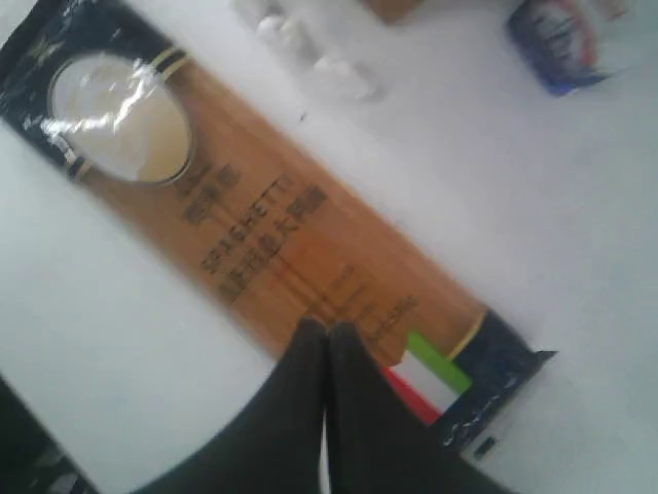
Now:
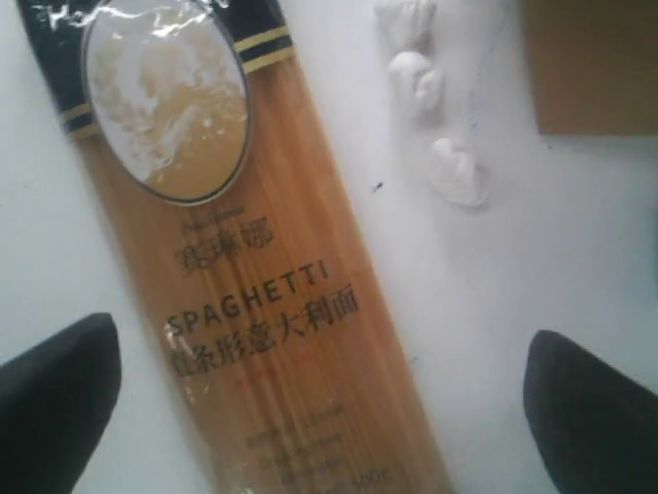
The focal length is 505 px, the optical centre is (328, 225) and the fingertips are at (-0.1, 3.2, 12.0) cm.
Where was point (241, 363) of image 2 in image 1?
[265, 269]
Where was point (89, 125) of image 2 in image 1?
[84, 162]
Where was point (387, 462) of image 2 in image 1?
[407, 290]
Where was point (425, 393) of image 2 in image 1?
[420, 243]
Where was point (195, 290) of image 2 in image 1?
[207, 235]
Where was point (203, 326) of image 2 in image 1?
[226, 257]
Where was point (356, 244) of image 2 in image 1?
[306, 157]
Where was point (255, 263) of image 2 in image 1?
[238, 197]
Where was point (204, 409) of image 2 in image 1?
[258, 315]
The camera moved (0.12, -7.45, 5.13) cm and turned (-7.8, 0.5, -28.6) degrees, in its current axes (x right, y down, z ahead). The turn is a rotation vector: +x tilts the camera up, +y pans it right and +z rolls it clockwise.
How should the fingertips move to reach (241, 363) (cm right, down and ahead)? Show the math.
Match in image 1: (265, 269)
Lens distortion: small
Without the rotation = (265, 269) rotated by (7.8, -0.5, 28.6) degrees = (264, 166)
Shift in y = 166 - 363 = -197 px
Pixels from centre = 166 - 225 = -59 px
Depth = (focal length * move down - pixels from centre * move ahead) / shift = (505 * (-7.45) - (-59) * 5.13) / (-197) = (-3762.25 - (-302.67)) / (-197) = -3459.58 / (-197) = 17.6 cm
Right of the camera = (x - centre x) * depth / focal length = (241 - 328) * 17.6 / 505 = -3.0 cm
Down from the camera = (y - centre y) * depth / focal length = (363 - 225) * 17.6 / 505 = 4.8 cm
From the fingertips = (right, down, depth) - fingertips = (-3.0, 4.8, 17.6) - (-0.1, 3.2, 12.0) = (-2.9, 1.6, 5.6) cm
Between the fingers? no
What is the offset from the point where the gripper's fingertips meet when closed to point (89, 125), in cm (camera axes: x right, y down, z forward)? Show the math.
Match in image 1: (84, 162)
Lens distortion: small
Without the rotation = (84, 162) rotated by (7.8, -0.5, 28.6) degrees = (148, -24)
Shift in y = -24 - 125 = -149 px
Pixels from centre = -24 - 225 = -249 px
Depth = (focal length * move down - pixels from centre * move ahead) / shift = (505 * (-7.45) - (-249) * 5.13) / (-149) = (-3762.25 - (-1277.37)) / (-149) = -2484.88 / (-149) = 16.7 cm
Right of the camera ~ -7.7 cm
Down from the camera ~ -3.3 cm
From the fingertips = (right, down, depth) - fingertips = (-7.7, -3.3, 16.7) - (-0.1, 3.2, 12.0) = (-7.6, -6.5, 4.7) cm
Between the fingers? no
